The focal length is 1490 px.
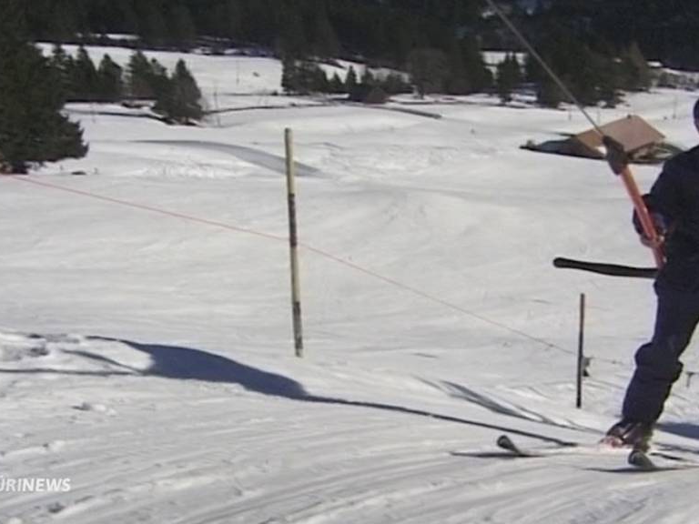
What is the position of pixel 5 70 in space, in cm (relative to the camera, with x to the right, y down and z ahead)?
(-865, -482, 3760)

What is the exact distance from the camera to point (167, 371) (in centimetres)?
854

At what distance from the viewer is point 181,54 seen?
76.9 metres

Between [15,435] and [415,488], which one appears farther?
[15,435]

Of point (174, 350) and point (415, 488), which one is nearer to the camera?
point (415, 488)

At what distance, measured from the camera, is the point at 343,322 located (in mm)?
17568

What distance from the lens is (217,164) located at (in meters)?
38.1

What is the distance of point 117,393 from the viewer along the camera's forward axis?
7.31 m

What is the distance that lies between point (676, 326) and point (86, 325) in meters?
6.98

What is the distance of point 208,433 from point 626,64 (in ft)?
233

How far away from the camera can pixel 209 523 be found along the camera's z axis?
4.73 meters

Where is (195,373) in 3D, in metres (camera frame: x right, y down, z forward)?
(-0.88, 0.64, 8.54)

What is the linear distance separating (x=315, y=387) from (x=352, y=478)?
10.0 feet

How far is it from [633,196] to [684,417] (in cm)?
631

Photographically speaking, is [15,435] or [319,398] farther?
[319,398]

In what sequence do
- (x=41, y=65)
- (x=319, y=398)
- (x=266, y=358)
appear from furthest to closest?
(x=41, y=65)
(x=266, y=358)
(x=319, y=398)

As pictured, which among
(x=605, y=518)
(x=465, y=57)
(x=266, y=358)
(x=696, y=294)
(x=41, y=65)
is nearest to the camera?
(x=605, y=518)

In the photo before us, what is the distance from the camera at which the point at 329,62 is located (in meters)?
79.8

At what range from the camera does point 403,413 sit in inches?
297

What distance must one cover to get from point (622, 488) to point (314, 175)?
105 ft

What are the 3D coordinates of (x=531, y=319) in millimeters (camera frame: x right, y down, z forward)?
(2346, 743, 19063)

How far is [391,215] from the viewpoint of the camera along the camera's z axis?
2513 centimetres

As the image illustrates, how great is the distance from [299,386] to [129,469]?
2972 mm
